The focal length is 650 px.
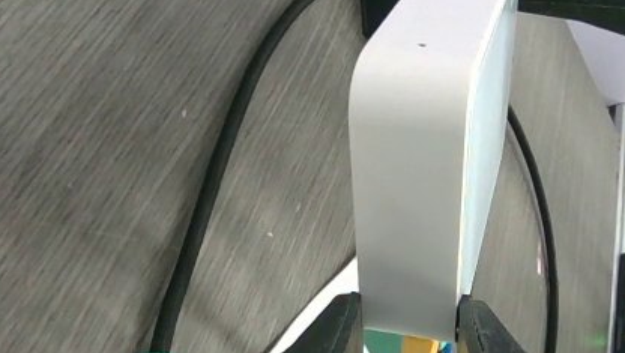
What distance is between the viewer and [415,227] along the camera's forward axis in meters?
0.129

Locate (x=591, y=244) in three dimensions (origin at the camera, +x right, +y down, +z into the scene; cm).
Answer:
(25.7, 6.2, 56.6)

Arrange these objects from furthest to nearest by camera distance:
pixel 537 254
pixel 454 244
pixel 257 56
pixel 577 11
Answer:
1. pixel 537 254
2. pixel 257 56
3. pixel 577 11
4. pixel 454 244

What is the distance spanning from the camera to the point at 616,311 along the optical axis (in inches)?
22.83

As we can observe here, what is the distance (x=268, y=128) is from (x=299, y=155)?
0.066 feet

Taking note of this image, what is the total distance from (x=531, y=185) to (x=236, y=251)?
305 mm

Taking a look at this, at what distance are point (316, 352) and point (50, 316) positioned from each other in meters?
0.122

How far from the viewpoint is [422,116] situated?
11.5 cm

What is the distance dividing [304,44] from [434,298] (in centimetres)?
19.6

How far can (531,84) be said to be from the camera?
1.714ft

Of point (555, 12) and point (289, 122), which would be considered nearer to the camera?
point (555, 12)

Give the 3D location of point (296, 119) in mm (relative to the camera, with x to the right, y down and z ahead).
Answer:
(-6, -25, 294)

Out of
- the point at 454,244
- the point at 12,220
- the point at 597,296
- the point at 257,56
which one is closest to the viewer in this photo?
the point at 454,244

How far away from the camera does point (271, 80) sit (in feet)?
0.944

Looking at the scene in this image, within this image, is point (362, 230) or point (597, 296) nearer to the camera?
point (362, 230)

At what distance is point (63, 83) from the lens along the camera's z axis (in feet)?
0.713

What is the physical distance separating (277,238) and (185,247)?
4.7 centimetres

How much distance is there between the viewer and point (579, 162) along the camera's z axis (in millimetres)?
582

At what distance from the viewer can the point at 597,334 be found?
1.747 feet

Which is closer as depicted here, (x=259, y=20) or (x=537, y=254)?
(x=259, y=20)

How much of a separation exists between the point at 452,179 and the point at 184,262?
0.440 feet

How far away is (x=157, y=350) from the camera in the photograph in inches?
8.41

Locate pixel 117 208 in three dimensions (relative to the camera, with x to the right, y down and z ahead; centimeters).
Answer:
(-6.1, 1.1, 22.1)
